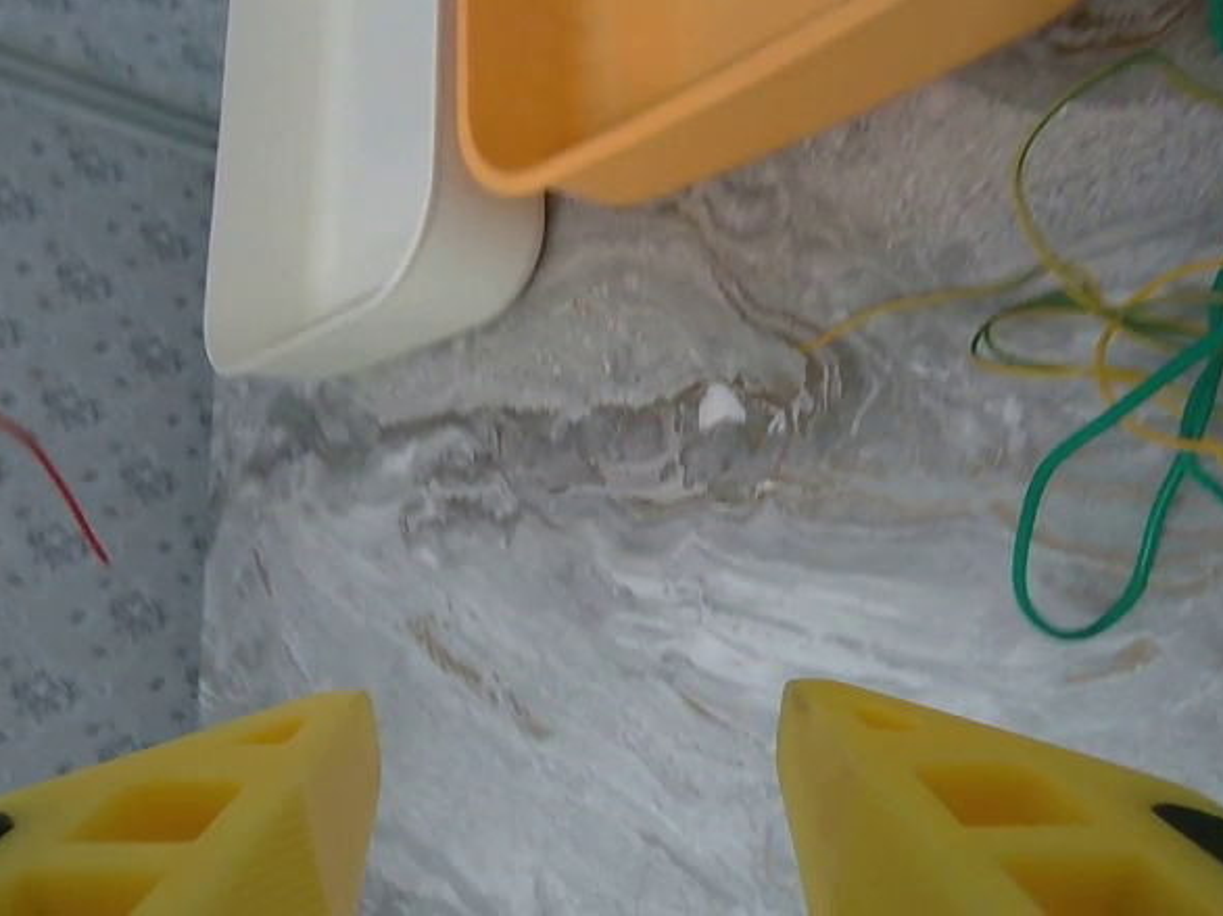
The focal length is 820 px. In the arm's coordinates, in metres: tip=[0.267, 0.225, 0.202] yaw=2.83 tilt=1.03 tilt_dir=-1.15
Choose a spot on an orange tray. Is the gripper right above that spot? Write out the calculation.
Orange tray: pixel (733, 40)
Going straight down, the gripper lands at: (1100, 659)
Error right in the image ≈ -0.088 m
Error up in the image ≈ 0.236 m
Image right, in the arm's axes = (cos(yaw), sin(yaw)) = (cos(2.83), sin(2.83)) = (-0.952, 0.307)
Image up, in the arm's axes = (-sin(yaw), cos(yaw)) = (-0.307, -0.952)
Move = error right · image right + error up · image up = -0.088 · (-0.952, 0.307) + 0.236 · (-0.307, -0.952) = (0.011, -0.252) m
New position = tip + move = (0.267, 0.225) + (0.011, -0.252) = (0.278, -0.027) m
Distance to move = √(0.011² + (-0.252)²) = 0.252 m
Lined up (within 0.02 m)? 0.252 ≥ 0.02, so no
